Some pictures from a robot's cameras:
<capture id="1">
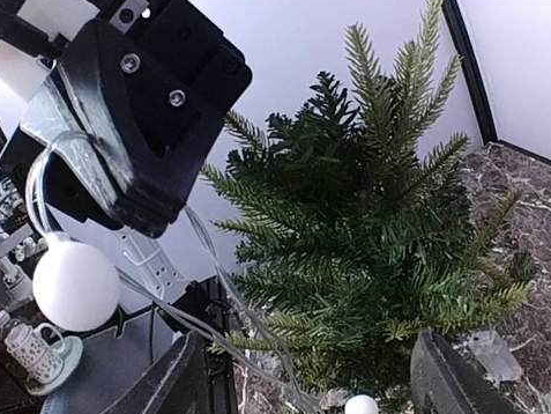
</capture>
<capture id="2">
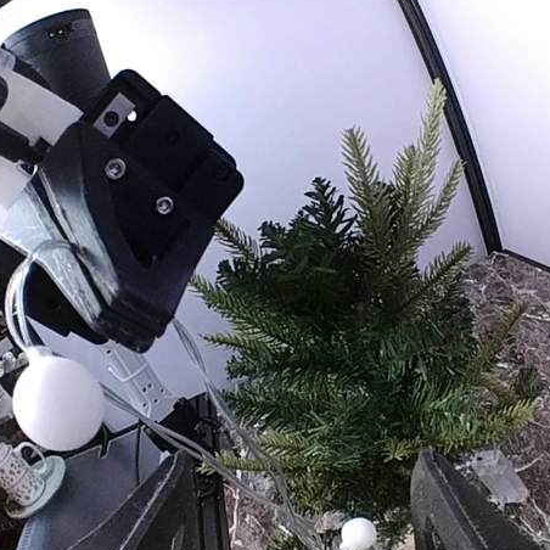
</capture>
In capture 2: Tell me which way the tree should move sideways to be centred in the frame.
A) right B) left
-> B
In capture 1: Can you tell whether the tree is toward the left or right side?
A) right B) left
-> A
